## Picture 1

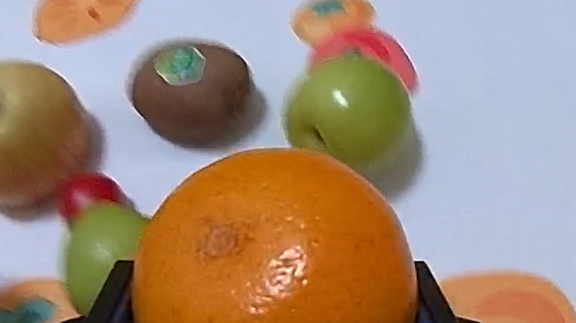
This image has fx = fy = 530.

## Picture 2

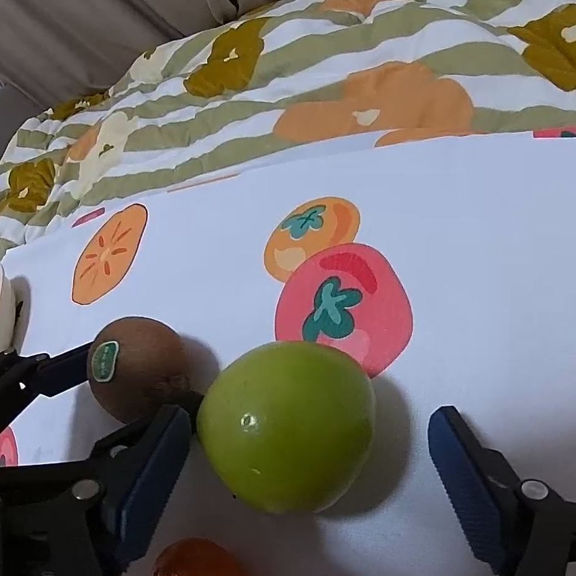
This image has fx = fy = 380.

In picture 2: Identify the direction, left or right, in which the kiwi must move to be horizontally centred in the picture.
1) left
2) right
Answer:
2)
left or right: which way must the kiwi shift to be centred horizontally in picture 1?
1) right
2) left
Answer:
1)
